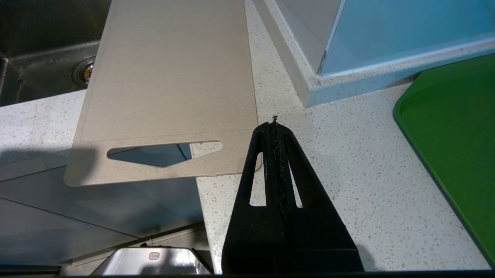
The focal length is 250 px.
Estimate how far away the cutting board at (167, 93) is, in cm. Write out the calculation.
Real size ≈ 26.0 cm
Edge pixels: (86, 93), (253, 93)
Size in pixels = 253 − 86 = 167 px
Distance = focal length × real size / size in pixels = 250 × 26.0 / 167 = 38.9 cm
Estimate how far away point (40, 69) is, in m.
0.708
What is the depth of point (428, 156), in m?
0.324
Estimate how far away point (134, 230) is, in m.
0.874
